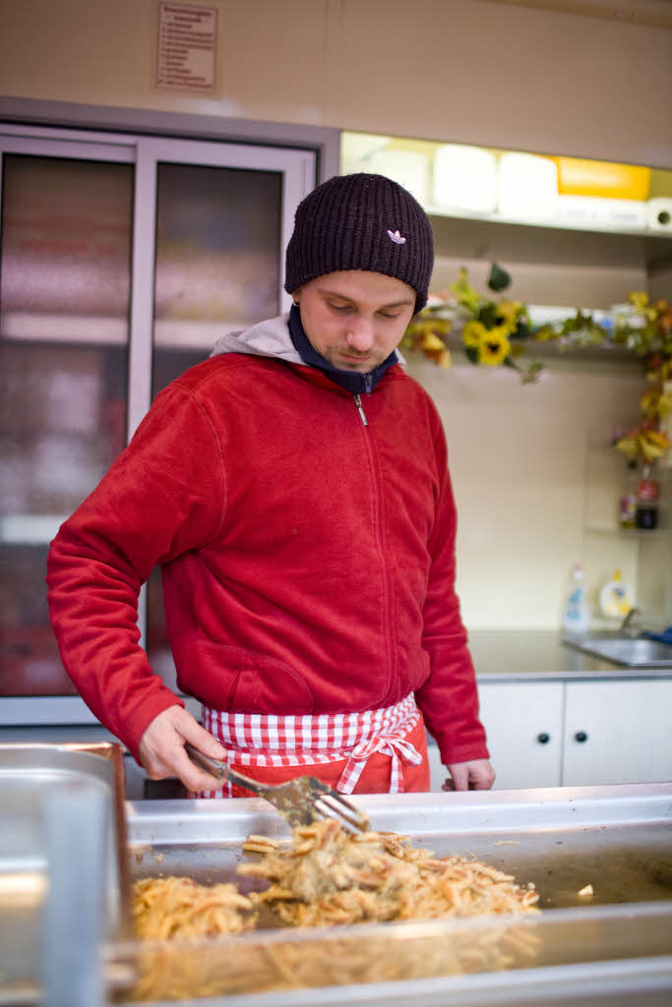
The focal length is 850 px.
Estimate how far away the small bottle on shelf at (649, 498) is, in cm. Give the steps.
Endpoints: (649, 467), (645, 531)
Real span ≈ 24.3 cm
Apparent span = √((649 - 645)² + (531 - 467)²) = 64 px
Distance from the camera = focal length · real span / apparent span = 850 · 24.3 / 64 = 322.7 cm
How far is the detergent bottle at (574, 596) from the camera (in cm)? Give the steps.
Endpoints: (576, 566), (576, 634)
Real span ≈ 25.9 cm
Apparent span = 634 - 566 = 68 px
Distance from the camera = focal length · real span / apparent span = 850 · 25.9 / 68 = 323.8 cm
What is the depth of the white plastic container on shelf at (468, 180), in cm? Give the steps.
Endpoints: (464, 146), (464, 215)
Real span ≈ 21.9 cm
Apparent span = 215 - 146 = 69 px
Distance from the camera = focal length · real span / apparent span = 850 · 21.9 / 69 = 269.8 cm
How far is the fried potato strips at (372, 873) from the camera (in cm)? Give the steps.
Endpoints: (262, 903), (535, 888)
Real span ≈ 28.6 cm
Apparent span = √((535 - 262)² + (903 - 888)²) = 273 px
Distance from the camera = focal length · real span / apparent span = 850 · 28.6 / 273 = 89.0 cm
